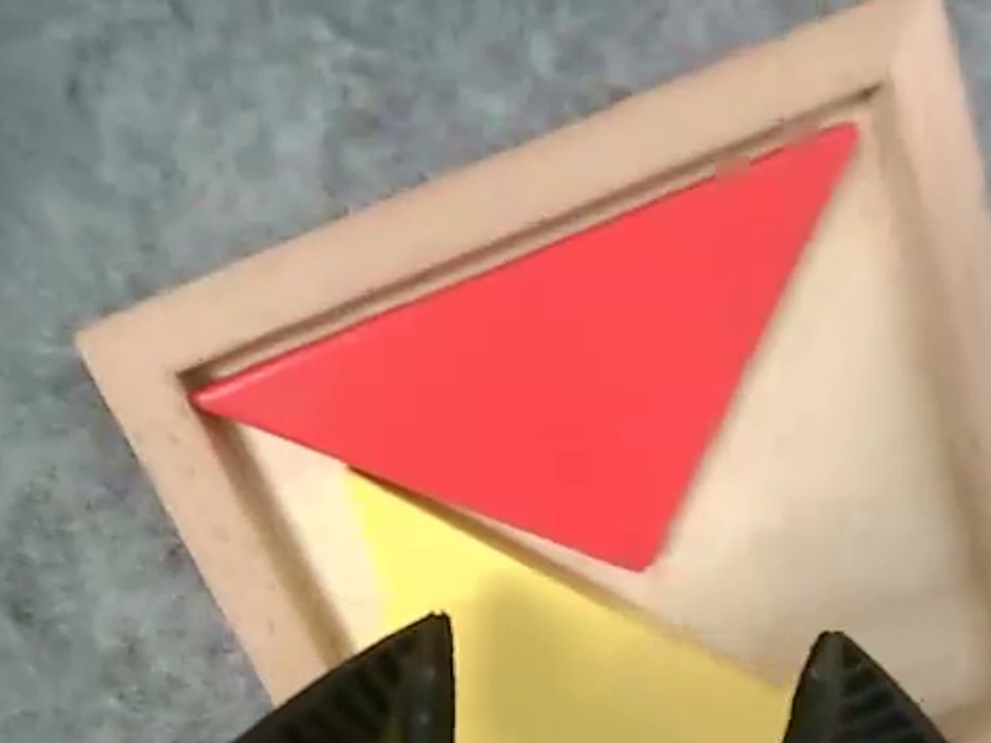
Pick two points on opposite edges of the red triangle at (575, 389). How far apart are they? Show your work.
True span ≈ 5.1 cm
Edges: (521, 257), (648, 565)
Span in pixels = √((648 - 521)² + (565 - 257)²) = 333 px
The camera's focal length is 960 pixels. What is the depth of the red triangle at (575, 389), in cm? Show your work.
Depth = focal length × true span / span in pixels = 960 × 5.1 / 333 = 14.7 cm
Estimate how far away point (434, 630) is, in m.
0.121
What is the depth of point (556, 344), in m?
0.136
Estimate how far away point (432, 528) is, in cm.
14.4
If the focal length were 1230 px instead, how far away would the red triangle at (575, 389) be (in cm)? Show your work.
Depth = focal length × true span / span in pixels = 1230 × 5.1 / 333 = 18.8 cm
